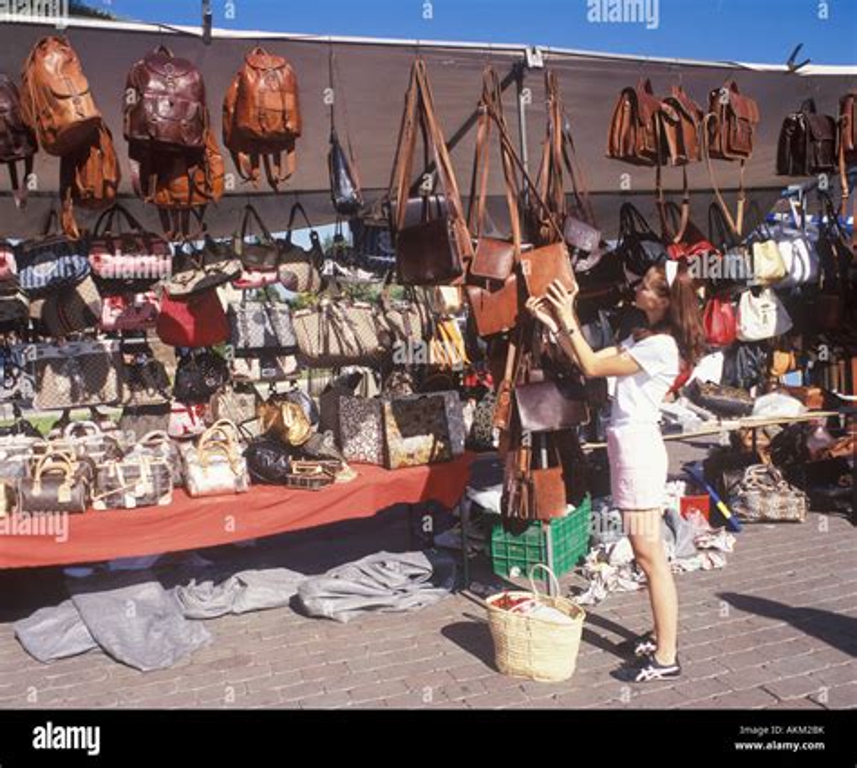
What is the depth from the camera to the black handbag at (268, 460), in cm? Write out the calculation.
Edges: (267, 437), (267, 484)
Real size across the view ≈ 28.3 cm
Size in pixels = 484 - 437 = 47 px
Focal length ≈ 830 px
Distance from the camera = focal length · real size / size in pixels = 830 · 28.3 / 47 = 499.8 cm
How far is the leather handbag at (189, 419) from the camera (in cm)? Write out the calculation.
Edges: (168, 420), (205, 420)
Real size across the view ≈ 26.7 cm
Size in pixels = 205 - 168 = 37 px
Distance from the camera = focal length · real size / size in pixels = 830 · 26.7 / 37 = 598.9 cm
